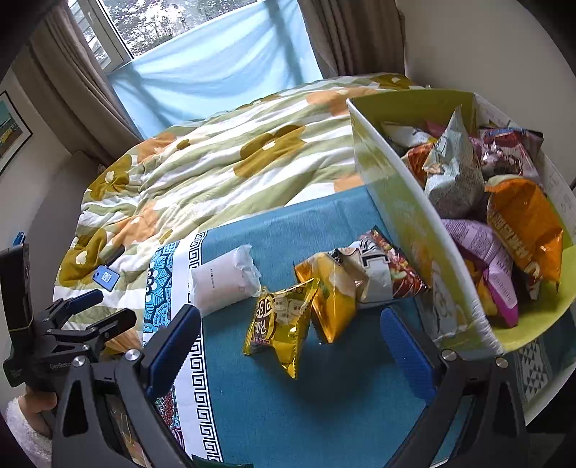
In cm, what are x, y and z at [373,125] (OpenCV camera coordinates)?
(10.5, -14.8, 23.1)

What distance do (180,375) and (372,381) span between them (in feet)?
0.799

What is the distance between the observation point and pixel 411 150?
0.212m

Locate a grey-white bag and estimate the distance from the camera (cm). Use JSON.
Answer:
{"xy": [454, 173], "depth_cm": 14.4}

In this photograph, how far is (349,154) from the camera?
1.870ft

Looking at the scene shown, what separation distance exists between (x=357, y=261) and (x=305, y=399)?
0.157 m

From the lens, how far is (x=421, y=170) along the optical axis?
206 millimetres

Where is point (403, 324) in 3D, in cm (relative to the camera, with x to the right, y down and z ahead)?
(5.3, 3.7, 8.8)

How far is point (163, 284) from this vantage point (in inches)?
12.48

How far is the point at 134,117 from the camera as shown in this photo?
3.218 ft

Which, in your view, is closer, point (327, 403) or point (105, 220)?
point (327, 403)

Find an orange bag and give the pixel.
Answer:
(522, 230)

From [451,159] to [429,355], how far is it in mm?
169

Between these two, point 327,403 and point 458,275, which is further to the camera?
point 327,403

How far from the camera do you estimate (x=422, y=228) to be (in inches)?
5.45

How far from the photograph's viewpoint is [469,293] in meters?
0.090

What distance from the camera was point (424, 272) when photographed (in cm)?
15.6

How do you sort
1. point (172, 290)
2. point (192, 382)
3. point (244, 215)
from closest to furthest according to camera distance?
1. point (192, 382)
2. point (172, 290)
3. point (244, 215)

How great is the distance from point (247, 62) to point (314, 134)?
31.88 inches
